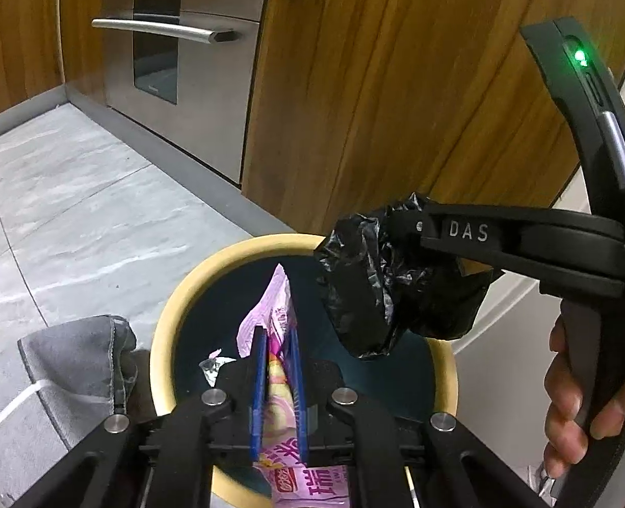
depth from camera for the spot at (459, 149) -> 32.2 centimeters
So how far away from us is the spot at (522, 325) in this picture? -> 26.3 centimeters
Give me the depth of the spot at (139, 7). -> 44.0 centimeters
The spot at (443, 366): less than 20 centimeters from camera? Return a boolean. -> false
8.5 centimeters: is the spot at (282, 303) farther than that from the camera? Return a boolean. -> true
